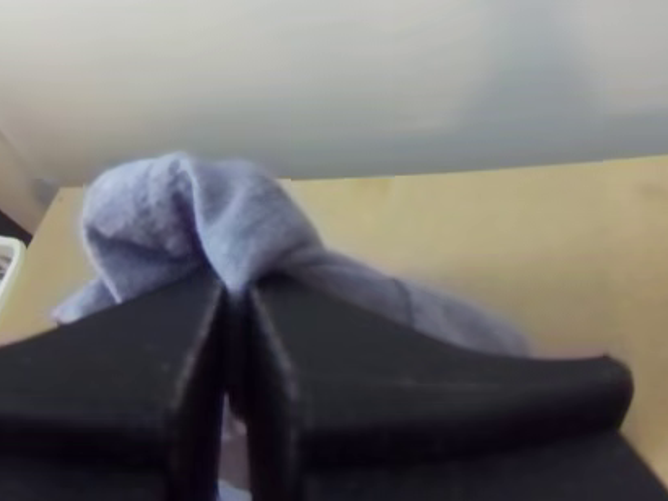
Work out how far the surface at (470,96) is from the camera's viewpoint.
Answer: Approximately 25.6 in
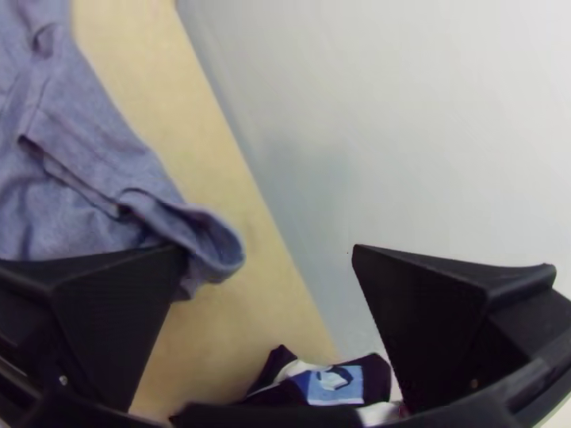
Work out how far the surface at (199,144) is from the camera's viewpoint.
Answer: Approximately 9.2 in
